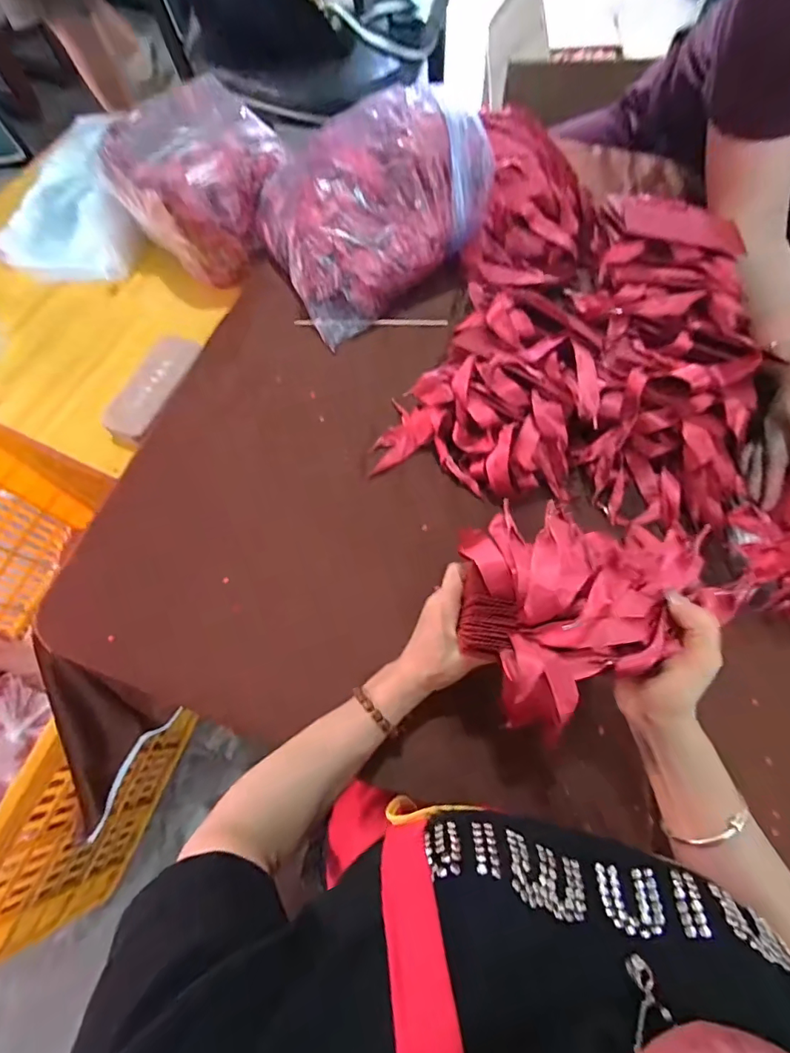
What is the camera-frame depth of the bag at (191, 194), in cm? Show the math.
Edge pixels: (111, 124), (252, 256)
True span across the line of sight ≈ 27.6 cm
Span in the image = √((252 - 111)² + (256 - 124)²) = 193 px
Focal length ≈ 490 px
Distance = focal length × true span / span in the image = 490 × 27.6 / 193 = 70.1 cm
